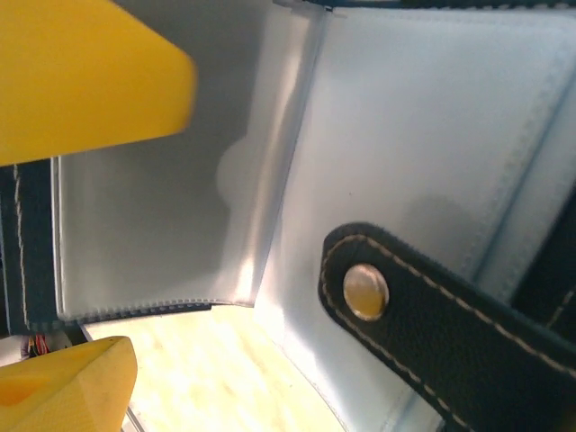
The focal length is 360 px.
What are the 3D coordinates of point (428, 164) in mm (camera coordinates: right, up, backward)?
(29, 12, -74)

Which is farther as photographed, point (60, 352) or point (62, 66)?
point (60, 352)

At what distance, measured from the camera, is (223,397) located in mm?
163

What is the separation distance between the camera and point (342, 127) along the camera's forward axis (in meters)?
0.089

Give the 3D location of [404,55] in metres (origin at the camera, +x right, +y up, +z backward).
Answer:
(0.025, 0.036, -0.076)

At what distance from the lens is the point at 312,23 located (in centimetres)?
9.0

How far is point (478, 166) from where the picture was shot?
67 millimetres

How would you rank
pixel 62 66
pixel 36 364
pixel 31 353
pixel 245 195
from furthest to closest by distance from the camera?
pixel 31 353 > pixel 245 195 > pixel 36 364 > pixel 62 66

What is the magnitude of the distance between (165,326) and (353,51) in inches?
6.40

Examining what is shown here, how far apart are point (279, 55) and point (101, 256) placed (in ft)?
0.219

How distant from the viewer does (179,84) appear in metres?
0.065

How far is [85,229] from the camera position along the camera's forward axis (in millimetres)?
81

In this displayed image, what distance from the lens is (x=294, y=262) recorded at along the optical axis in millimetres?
106

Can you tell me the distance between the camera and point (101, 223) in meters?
0.082

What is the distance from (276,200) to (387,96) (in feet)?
0.145

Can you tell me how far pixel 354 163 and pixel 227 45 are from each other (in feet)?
0.133

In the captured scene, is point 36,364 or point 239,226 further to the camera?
point 239,226
